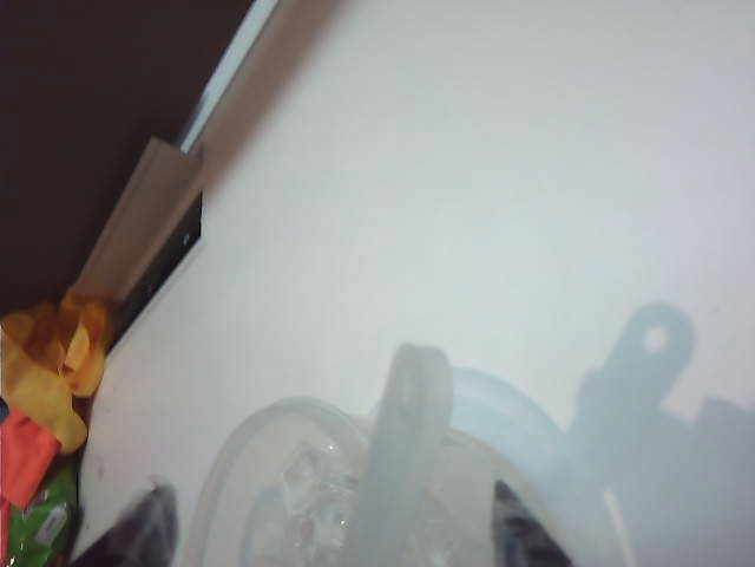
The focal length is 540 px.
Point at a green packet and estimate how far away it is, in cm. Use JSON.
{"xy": [40, 528], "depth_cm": 65.8}
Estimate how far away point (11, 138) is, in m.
0.54
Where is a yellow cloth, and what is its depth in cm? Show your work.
Position in the image: (53, 347)
Opposite edges: (53, 305), (53, 434)
Size in the image = 434 - 305 = 129 px
Real size ≈ 19.2 cm
Distance from the camera = focal length · real size / size in the image = 540 · 19.2 / 129 = 80.4 cm
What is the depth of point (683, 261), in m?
0.16
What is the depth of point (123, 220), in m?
0.62
